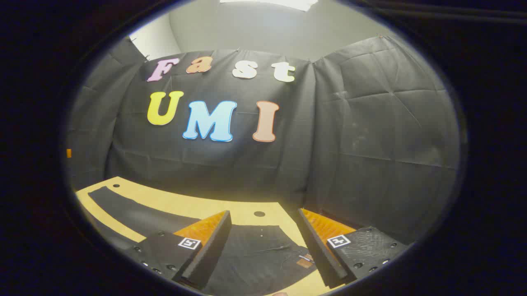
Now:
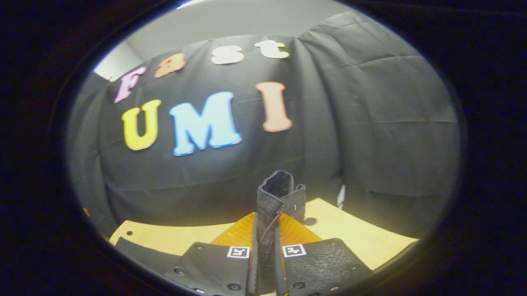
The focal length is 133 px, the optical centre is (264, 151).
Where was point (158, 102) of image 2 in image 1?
[182, 93]
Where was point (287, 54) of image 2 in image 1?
[293, 79]
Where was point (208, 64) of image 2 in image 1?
[228, 74]
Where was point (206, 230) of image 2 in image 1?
[181, 198]
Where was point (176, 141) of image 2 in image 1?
[186, 127]
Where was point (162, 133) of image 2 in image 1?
[178, 118]
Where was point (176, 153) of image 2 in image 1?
[183, 135]
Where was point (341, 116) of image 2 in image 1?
[319, 141]
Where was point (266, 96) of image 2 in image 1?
[261, 113]
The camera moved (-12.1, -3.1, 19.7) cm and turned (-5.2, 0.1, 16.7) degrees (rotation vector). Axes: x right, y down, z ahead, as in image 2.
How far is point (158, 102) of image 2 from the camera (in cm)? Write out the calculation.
In image 1: (182, 93)
Lens distortion: too large to triangulate
Estimated depth ≈ 50.9 cm
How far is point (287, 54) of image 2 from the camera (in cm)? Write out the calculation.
In image 1: (293, 79)
Lens distortion: too large to triangulate
Estimated depth ≈ 74.1 cm
